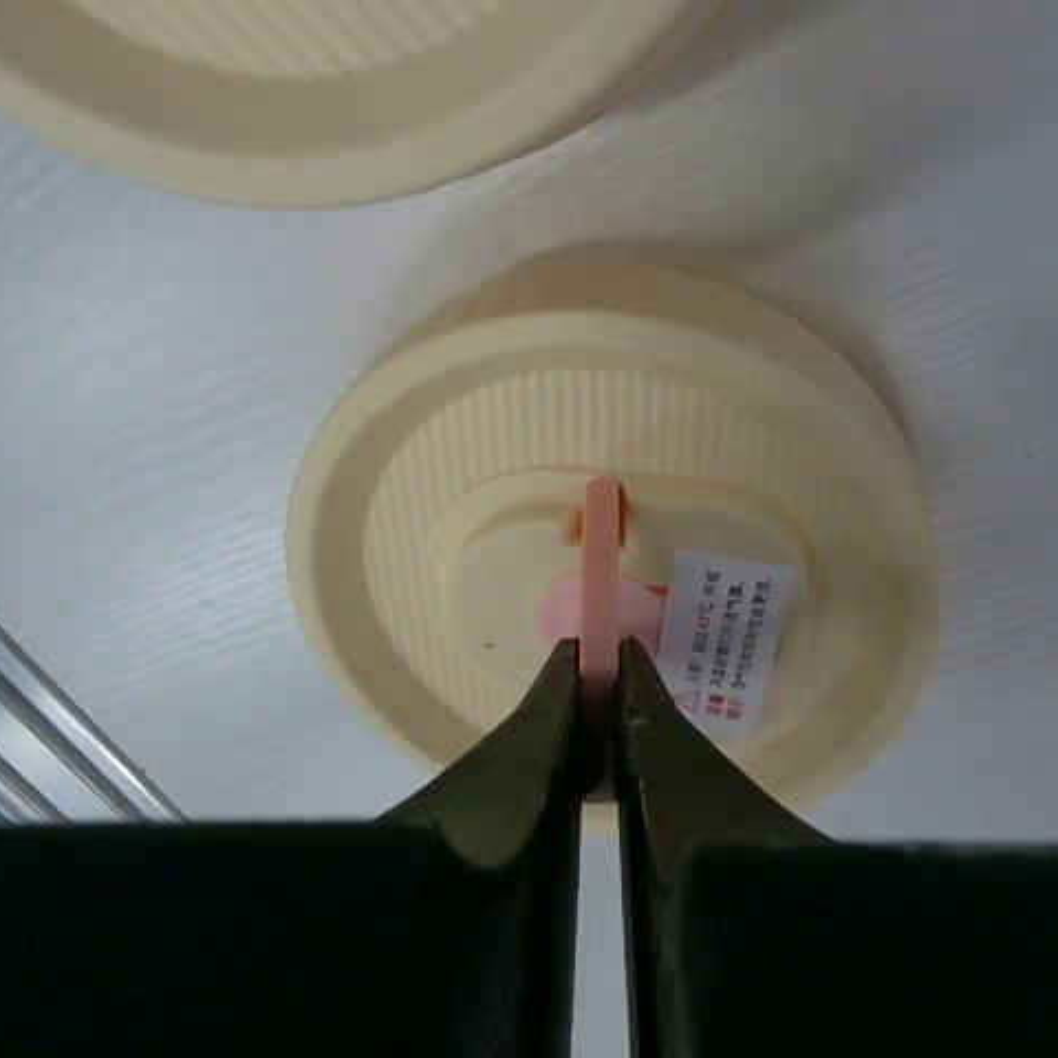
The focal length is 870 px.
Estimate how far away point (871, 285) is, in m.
0.145
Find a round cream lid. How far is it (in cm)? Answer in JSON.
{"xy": [750, 450], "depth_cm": 14.4}
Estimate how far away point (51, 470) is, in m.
0.199
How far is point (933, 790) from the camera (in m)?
0.204
